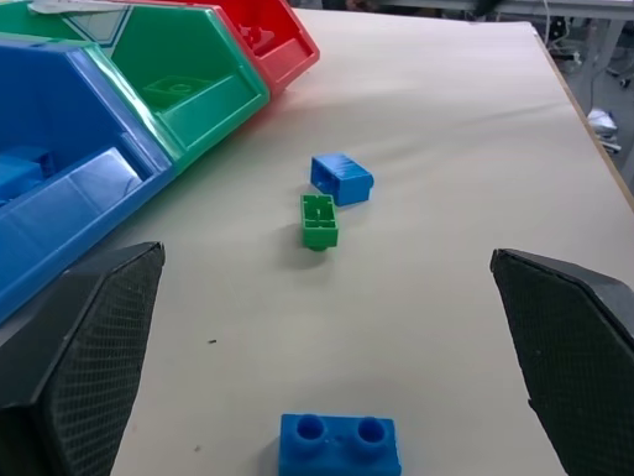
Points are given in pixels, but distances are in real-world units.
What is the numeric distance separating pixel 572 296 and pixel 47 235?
0.16 metres

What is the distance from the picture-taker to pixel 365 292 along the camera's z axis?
200 millimetres

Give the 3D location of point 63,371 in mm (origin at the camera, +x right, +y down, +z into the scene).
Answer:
(-32, 17, 59)

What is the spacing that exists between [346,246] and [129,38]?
0.22 meters

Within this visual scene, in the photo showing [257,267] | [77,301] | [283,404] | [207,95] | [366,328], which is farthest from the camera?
[207,95]

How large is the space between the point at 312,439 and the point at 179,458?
3.9 centimetres

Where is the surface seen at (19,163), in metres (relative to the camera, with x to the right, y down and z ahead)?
(-0.115, -0.029, 0.181)

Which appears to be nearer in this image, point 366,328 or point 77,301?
point 77,301

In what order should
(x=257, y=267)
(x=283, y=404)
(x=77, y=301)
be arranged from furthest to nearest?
(x=257, y=267) → (x=283, y=404) → (x=77, y=301)

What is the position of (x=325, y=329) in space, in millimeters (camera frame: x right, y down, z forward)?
(3, 34, 181)

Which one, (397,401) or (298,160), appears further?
(298,160)

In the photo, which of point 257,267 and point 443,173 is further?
point 443,173

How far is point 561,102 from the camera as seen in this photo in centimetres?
41.6

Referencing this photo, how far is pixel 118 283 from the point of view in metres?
0.08

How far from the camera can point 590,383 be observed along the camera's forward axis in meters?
0.07

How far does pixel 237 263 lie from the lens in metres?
0.21

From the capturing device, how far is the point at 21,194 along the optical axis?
165 mm

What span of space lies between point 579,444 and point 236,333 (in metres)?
0.12

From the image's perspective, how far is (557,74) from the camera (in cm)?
48.9

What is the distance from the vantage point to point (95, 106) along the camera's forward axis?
206 mm

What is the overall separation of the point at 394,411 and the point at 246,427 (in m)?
0.05

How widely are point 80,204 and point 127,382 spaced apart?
12.0 cm

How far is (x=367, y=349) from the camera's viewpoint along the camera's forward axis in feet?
0.57
